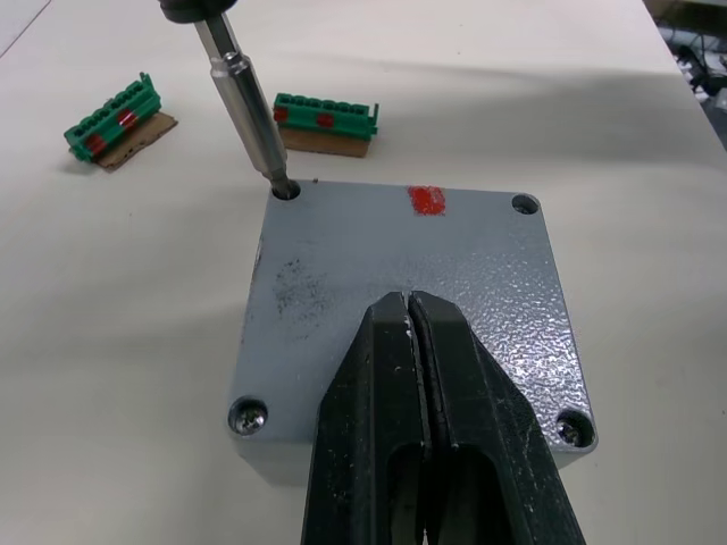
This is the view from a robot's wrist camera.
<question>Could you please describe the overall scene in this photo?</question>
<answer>A grey box with recessed corner holes sits on a pale tabletop, with black gripper fingers in the foreground. A metal screwdriver-like tool reaches down into one corner hole of the box. Behind the box are two green connector-like parts with red marks, each next to a piece of brown material that looks like cardboard.</answer>
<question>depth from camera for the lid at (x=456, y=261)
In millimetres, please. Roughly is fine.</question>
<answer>108</answer>
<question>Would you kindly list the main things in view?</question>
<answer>In view are a grey box with a red mark, a metal screwdriver-like tool, two green connector-like parts with brown pieces beneath them, black gripper fingers and a pale tabletop.</answer>
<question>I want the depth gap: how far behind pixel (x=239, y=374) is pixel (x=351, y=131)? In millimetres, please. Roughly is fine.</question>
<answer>107</answer>
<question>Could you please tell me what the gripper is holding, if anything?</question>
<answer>The gripper's dark fingers appear closed with nothing visible held between them.</answer>
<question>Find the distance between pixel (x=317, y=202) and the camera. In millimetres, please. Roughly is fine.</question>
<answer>113</answer>
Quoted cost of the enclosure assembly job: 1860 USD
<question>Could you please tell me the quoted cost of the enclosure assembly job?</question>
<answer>The quoted cost is 1860 USD.</answer>
